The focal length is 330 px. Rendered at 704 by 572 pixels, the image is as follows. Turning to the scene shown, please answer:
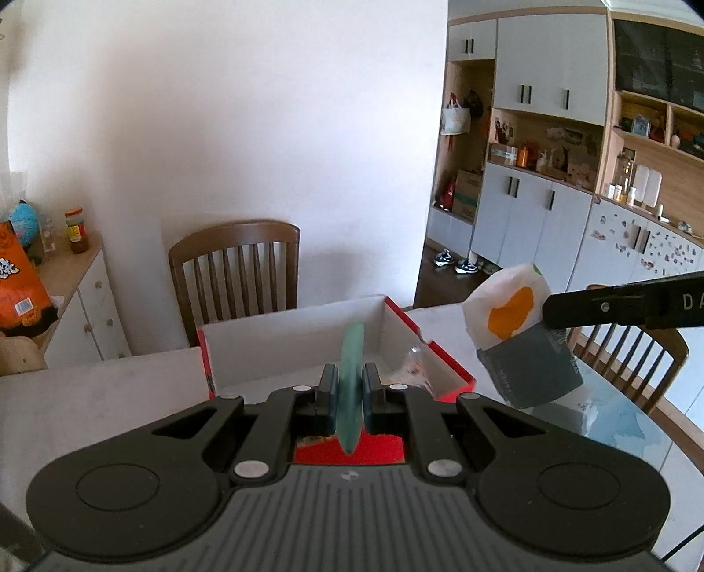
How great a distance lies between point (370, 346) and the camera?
1.735 ft

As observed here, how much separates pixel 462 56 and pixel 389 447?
9.977 ft

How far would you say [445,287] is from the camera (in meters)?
2.501

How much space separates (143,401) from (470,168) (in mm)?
2983

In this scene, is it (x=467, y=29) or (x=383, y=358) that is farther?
(x=467, y=29)

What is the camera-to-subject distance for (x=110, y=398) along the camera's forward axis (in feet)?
1.243

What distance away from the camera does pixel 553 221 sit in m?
1.901

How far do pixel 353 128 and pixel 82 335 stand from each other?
1059mm

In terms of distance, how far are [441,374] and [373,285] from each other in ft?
3.447

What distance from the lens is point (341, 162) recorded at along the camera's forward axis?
3.632 ft

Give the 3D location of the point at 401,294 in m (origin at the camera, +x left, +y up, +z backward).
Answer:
(-0.245, -0.004, -1.531)

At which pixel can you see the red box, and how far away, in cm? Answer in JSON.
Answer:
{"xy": [441, 356], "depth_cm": 39.0}

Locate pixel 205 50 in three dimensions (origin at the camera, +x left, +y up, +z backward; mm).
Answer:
(431, 733, -725)

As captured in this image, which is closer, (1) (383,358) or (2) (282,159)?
(1) (383,358)

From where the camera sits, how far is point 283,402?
92 mm

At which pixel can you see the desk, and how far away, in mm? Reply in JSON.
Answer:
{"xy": [101, 396], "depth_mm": 377}

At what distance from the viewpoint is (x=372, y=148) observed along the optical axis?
1.126 metres

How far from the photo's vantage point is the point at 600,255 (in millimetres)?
1605

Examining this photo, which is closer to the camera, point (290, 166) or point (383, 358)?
point (383, 358)
